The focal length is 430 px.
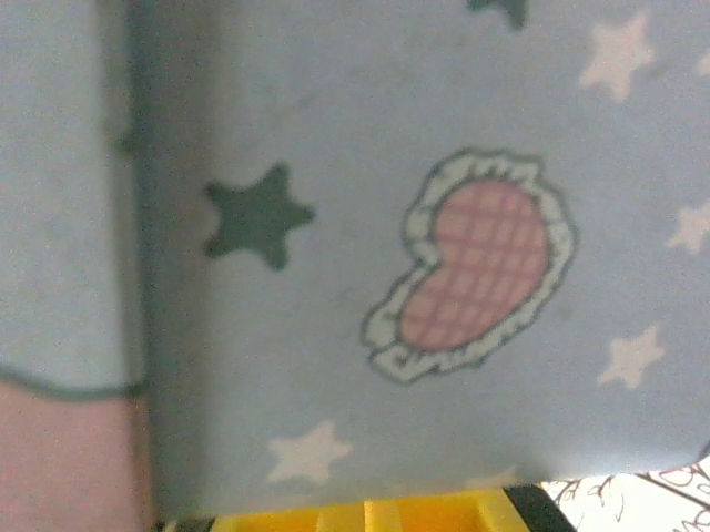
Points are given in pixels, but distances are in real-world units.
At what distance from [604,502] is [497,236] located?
5.7 cm

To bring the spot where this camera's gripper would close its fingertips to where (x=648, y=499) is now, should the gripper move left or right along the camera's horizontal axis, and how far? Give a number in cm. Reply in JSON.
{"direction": "right", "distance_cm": 4.5}

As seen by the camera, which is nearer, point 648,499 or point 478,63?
point 478,63

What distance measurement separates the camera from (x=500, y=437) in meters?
0.060

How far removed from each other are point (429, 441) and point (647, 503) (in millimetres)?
40

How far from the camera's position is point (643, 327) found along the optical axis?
0.196 feet

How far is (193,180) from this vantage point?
0.047m

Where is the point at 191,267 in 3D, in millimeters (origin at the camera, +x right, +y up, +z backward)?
(-19, 0, -50)

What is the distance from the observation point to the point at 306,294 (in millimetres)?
53

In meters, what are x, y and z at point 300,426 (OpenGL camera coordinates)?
(-0.008, -0.021, -0.056)

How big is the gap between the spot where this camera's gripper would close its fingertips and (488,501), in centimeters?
3.9

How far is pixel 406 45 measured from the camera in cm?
4.6

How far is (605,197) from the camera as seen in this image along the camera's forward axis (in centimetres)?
5.4

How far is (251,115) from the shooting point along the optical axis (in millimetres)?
46

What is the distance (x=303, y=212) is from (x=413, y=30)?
2.3 cm

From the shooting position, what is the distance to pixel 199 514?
0.181 feet

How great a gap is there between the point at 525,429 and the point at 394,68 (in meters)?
0.051

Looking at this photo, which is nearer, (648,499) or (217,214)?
(217,214)

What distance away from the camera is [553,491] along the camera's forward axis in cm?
8.7

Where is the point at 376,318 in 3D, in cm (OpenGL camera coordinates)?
(0.2, -0.7, -5.5)

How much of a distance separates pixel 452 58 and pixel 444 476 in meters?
0.053

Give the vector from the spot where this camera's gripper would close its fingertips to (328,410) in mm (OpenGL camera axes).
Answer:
(-5, 17, 37)
